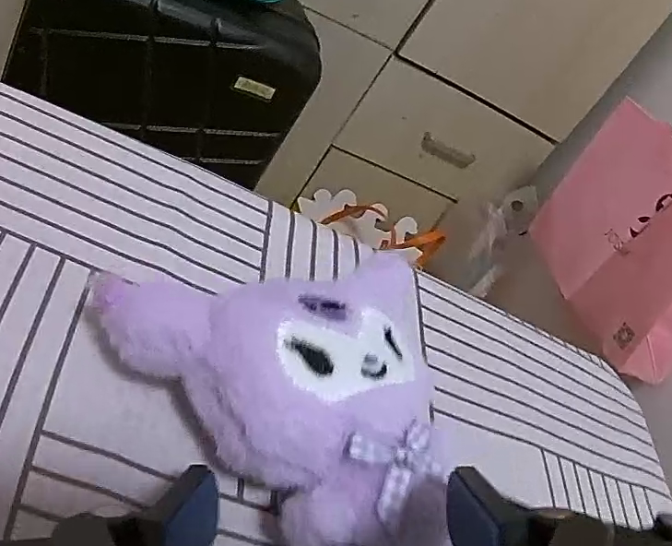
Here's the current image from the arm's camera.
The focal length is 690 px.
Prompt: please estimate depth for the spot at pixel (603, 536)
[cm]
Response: 9.5 cm

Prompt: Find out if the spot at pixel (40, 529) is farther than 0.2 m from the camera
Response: no

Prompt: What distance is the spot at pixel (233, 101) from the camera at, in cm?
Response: 78.4 cm

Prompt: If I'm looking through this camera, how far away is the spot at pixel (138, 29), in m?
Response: 0.700 m

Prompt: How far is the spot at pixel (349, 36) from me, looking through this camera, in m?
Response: 0.981 m

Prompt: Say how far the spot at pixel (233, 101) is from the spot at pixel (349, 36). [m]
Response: 0.284 m

